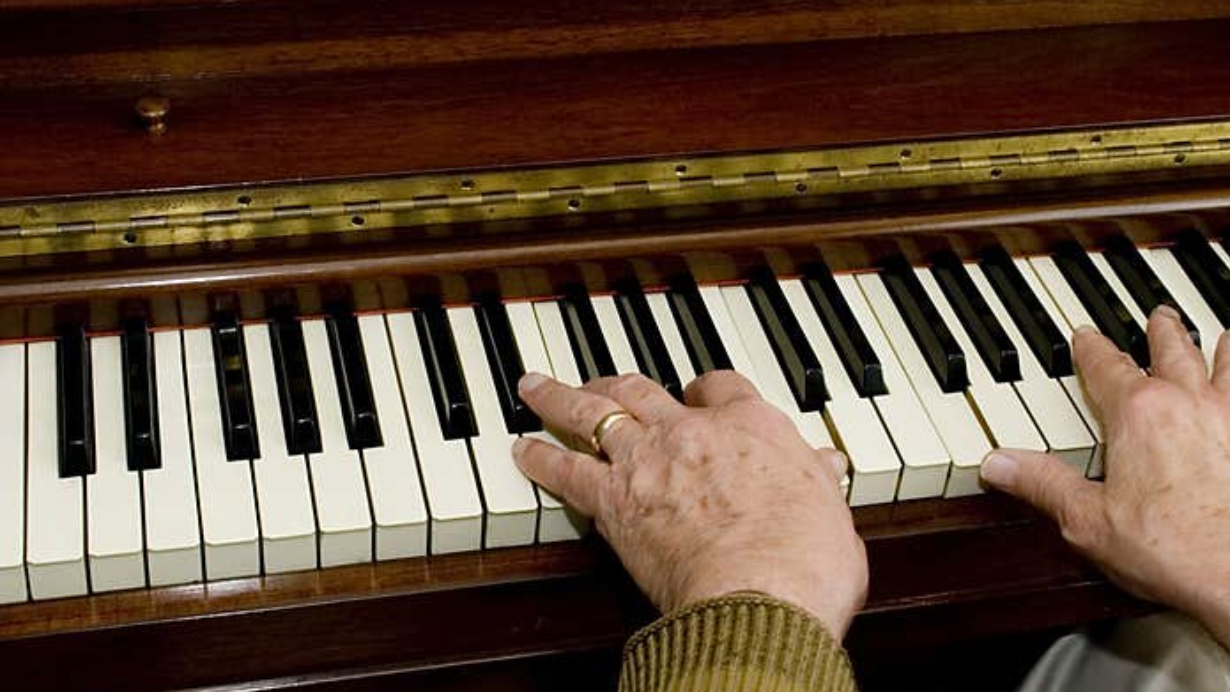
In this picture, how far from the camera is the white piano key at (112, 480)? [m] approx. 1.050m
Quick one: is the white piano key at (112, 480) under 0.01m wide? no
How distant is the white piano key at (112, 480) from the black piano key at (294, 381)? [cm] approx. 9.5cm
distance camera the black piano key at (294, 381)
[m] approx. 1.105m
